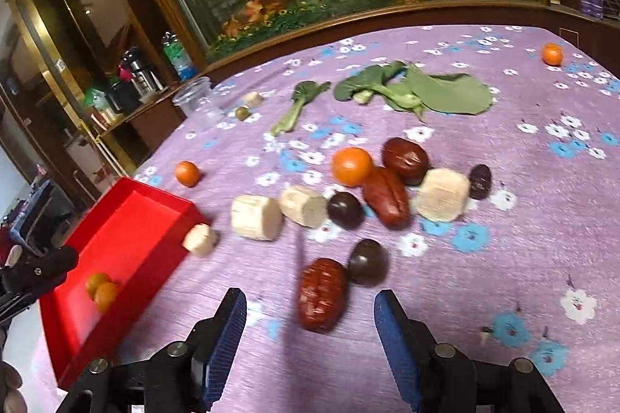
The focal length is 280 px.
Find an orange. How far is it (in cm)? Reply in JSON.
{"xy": [351, 166], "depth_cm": 21.9}
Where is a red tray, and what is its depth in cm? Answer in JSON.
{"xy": [147, 226], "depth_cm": 31.3}
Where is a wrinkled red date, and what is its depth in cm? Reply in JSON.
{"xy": [322, 295], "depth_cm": 15.3}
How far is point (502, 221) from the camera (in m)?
0.160
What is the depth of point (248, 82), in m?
0.586
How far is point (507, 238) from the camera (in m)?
0.151
